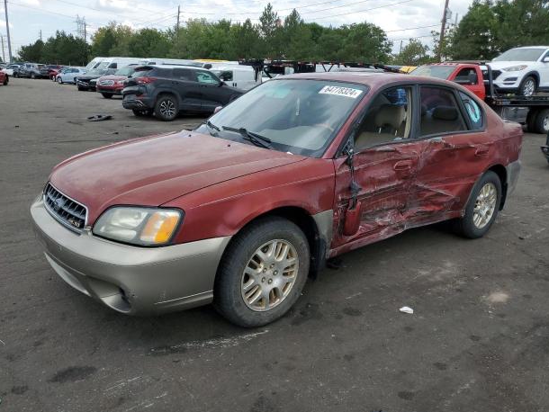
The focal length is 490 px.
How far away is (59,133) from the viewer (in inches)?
461

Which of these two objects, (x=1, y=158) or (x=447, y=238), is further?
(x=1, y=158)

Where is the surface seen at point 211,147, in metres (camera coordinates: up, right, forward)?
(0.43, -0.47, 3.62)

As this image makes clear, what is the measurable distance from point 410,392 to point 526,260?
8.70 ft

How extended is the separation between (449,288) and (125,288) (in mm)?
2628

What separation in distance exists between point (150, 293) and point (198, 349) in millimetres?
536

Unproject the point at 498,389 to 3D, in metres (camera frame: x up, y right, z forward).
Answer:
(-1.03, 1.26, 2.75)

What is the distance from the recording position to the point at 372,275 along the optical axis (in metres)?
4.17

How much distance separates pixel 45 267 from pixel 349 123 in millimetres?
2696

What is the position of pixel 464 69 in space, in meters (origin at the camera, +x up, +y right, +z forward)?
(3.75, 5.24, 13.54)

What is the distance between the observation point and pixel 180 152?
352 centimetres

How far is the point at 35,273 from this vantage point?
3.90 meters

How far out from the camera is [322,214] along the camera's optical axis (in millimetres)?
3419

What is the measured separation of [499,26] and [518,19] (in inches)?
94.3

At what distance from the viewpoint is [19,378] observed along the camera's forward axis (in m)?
2.66

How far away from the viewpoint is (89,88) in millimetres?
30512

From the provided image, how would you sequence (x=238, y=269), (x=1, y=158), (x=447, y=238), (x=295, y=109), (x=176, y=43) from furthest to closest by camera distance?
(x=176, y=43) > (x=1, y=158) > (x=447, y=238) > (x=295, y=109) > (x=238, y=269)

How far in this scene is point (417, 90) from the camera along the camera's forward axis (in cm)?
425

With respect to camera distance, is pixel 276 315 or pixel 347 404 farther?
pixel 276 315

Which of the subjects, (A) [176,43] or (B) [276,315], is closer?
(B) [276,315]

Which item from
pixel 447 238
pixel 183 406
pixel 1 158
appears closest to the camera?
pixel 183 406

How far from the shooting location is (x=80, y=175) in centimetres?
324

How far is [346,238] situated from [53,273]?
2.33 m
